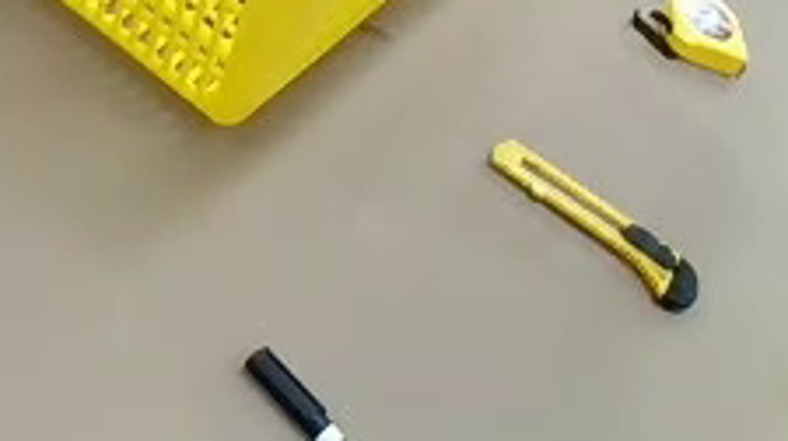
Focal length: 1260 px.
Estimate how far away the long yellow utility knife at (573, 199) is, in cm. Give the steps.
Actual span ≈ 14.4 cm
Opposite edges: (505, 142), (693, 300)
Span in pixels = √((693 - 505)² + (300 - 142)²) = 246 px
Distance from the camera = focal length × actual span / span in pixels = 1260 × 14.4 / 246 = 73.8 cm
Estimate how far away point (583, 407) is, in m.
0.663
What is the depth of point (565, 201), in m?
0.721
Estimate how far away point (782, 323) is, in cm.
74.3
